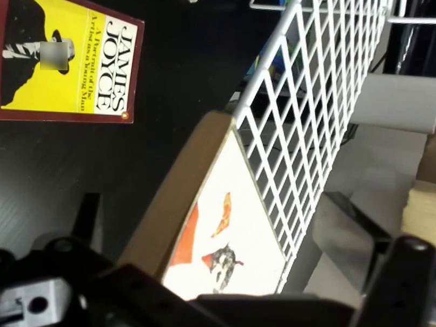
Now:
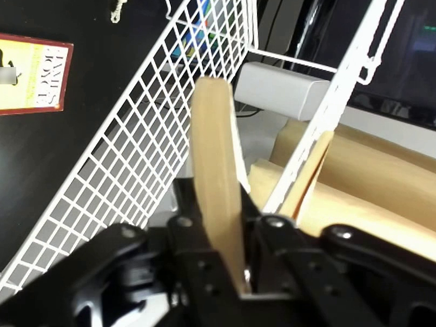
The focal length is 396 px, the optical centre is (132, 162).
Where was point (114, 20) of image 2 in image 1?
out of view
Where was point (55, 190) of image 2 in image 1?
[124, 249]
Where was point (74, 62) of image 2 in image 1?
[145, 52]
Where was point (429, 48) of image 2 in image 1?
out of view
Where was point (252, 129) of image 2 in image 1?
[348, 162]
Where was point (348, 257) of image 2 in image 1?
on the gripper
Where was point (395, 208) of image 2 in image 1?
out of view
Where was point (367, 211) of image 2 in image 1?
out of view
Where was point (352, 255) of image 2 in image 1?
on the gripper
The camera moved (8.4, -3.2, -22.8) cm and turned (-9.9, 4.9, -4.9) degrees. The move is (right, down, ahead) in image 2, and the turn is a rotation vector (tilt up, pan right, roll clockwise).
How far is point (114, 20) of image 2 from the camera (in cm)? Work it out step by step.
In image 1: out of view, so can't triangulate
Depth by eye ≈ 68.1 cm
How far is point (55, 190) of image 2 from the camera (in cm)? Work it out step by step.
In image 1: (124, 249)
Lens distortion: small
With the camera's turn undone = (124, 249) rotated by (9.9, -4.9, 4.9) degrees = (86, 177)
Shift in x = 86 − 55 = 31 px
Pixels from centre = 86 − 132 = -46 px
Depth = (focal length × move right − pixels from centre × move ahead) / shift = (396 × 8.4 − (-46) × (-22.8)) / 31 = (3326.4 − 1048.8) / 31 = 2277.6 / 31 = 73.5 cm
